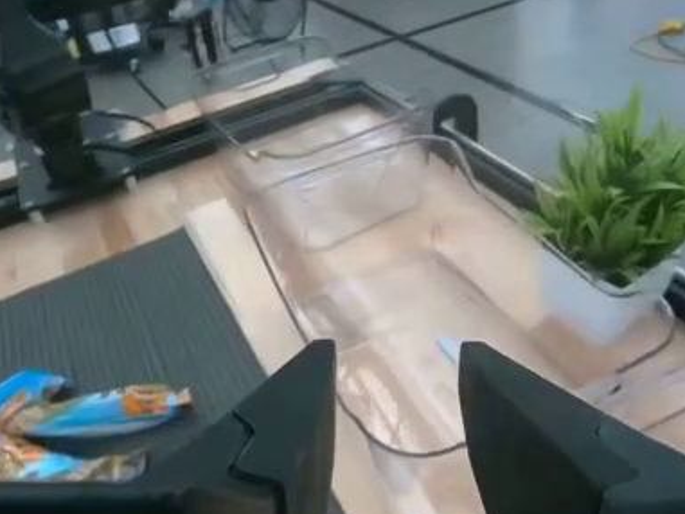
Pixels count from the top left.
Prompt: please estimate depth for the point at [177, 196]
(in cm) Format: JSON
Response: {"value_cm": 65}

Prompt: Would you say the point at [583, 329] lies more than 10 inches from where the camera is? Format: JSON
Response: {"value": true}

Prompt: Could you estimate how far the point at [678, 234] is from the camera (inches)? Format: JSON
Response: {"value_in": 14}

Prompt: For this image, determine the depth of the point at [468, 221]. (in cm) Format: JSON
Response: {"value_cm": 54}

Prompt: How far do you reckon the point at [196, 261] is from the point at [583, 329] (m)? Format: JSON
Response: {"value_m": 0.34}

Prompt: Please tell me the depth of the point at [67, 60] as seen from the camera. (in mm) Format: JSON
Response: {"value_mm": 590}

